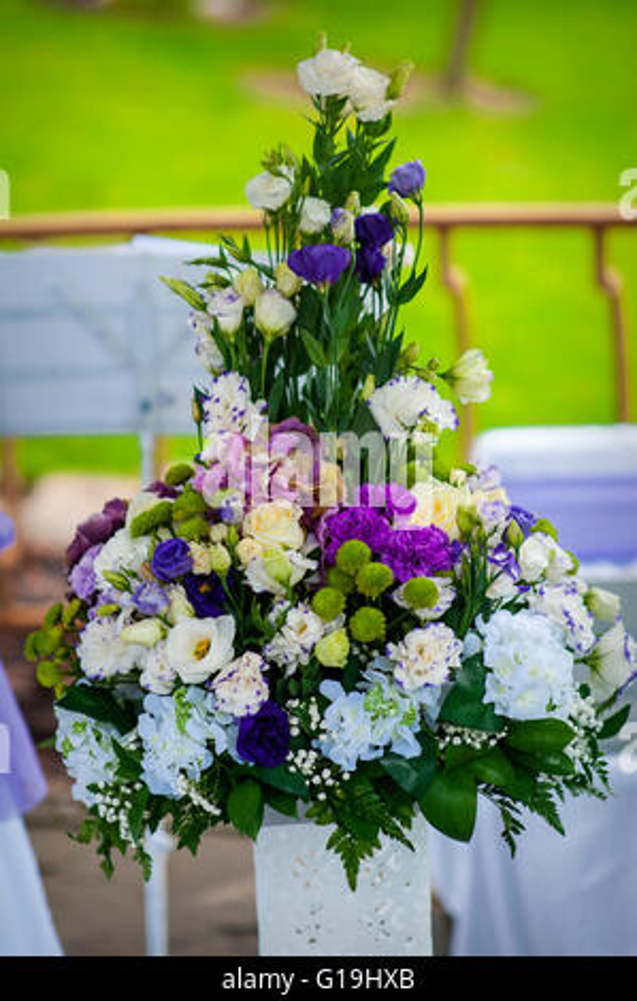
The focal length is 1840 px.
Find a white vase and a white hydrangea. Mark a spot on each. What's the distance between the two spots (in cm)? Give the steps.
White vase: at (329, 899), depth: about 176.9 cm
White hydrangea: at (527, 665), depth: about 166.2 cm
Gap across the image: about 29.5 cm
Depth gap = 176.9 - 166.2 = 10.7 cm
Straight-line distance = sqrt(gap across the image^2 + depth gap^2) = sqrt(29.5^2 + 10.7^2) = 31.4 cm
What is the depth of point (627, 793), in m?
2.349
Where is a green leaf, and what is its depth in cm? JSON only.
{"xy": [471, 699], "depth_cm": 169.2}
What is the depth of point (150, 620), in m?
1.687
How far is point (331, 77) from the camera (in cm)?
175.4
